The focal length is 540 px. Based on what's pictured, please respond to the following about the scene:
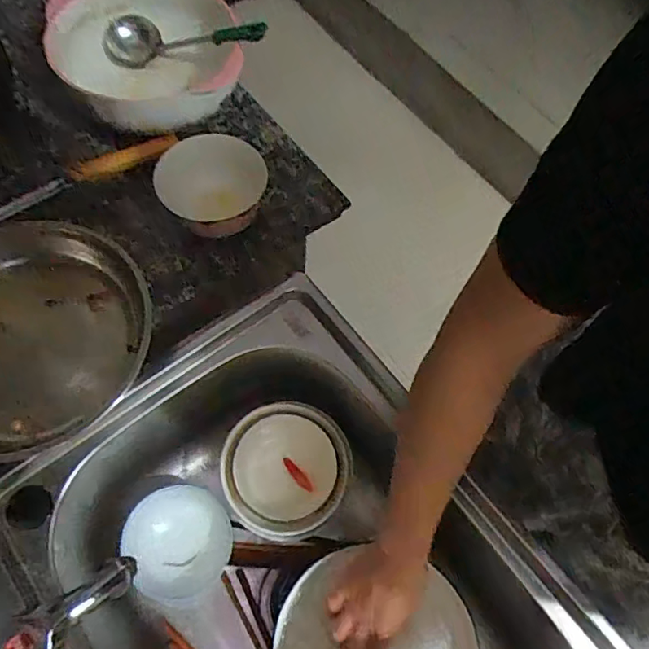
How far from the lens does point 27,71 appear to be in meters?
0.644

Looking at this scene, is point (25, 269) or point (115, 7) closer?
point (25, 269)

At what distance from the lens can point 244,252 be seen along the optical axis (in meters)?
0.560

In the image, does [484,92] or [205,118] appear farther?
[484,92]

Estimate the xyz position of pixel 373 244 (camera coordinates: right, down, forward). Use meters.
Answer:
(0.100, -0.164, 1.113)

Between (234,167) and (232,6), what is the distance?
0.809ft

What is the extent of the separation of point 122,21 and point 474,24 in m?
0.937

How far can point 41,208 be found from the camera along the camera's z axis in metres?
0.544

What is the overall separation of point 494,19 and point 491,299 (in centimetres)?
119.7

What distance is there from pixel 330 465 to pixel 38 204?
16.41 inches

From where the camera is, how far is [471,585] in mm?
553

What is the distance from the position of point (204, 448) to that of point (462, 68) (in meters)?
1.242

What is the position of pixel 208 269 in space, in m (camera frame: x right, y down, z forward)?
(-0.118, -0.056, 0.555)

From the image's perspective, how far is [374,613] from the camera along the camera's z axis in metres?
0.465

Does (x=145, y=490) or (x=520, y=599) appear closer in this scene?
(x=520, y=599)

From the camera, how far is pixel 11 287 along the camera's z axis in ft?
1.715

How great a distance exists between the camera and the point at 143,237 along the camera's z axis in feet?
1.827

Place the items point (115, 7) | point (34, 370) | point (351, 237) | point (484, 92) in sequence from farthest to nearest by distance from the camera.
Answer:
point (484, 92)
point (351, 237)
point (115, 7)
point (34, 370)

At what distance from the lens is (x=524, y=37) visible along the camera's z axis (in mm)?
1387

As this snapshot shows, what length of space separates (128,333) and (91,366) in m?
0.046

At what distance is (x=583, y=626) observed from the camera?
1.534 feet

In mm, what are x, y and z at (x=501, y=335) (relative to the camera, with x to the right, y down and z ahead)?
(121, 8, 369)

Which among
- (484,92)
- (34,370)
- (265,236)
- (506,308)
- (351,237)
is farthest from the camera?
(484,92)
